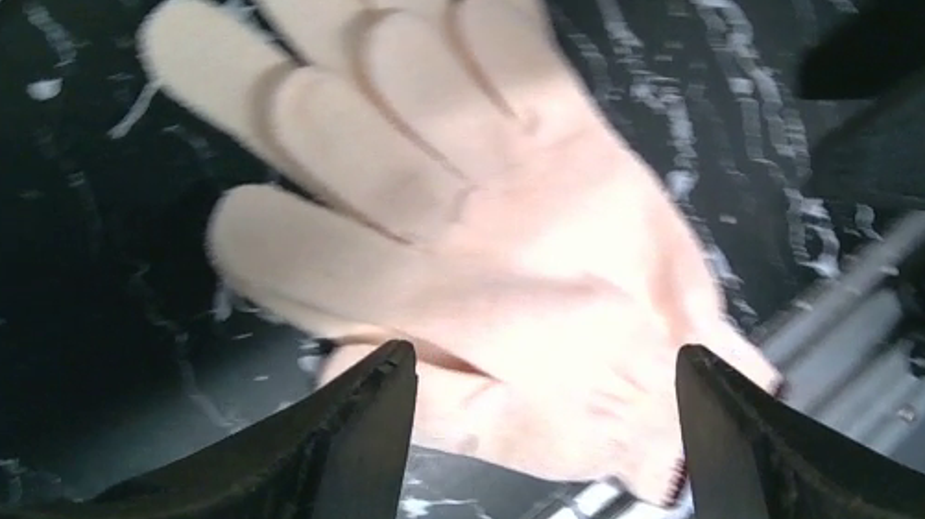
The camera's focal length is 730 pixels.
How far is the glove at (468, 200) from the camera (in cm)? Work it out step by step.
Actual size ≈ 12.7 cm
Endpoints: (280, 314), (602, 120)
Size in pixels = √((602 − 280)² + (314 − 120)²) = 376 px
Depth = focal length × actual size / size in pixels = 730 × 12.7 / 376 = 24.7 cm
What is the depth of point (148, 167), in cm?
21.0
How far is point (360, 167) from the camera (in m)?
0.227
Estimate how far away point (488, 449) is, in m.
0.248
